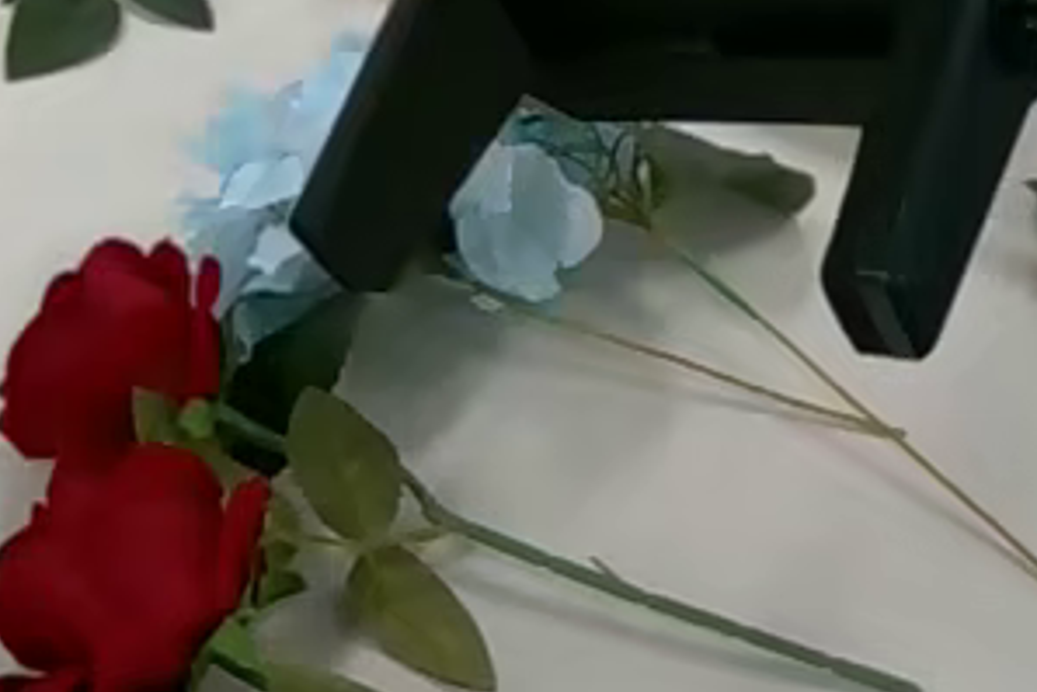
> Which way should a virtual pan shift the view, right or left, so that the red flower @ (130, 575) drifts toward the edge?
right
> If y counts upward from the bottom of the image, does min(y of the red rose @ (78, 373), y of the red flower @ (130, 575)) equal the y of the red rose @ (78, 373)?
no
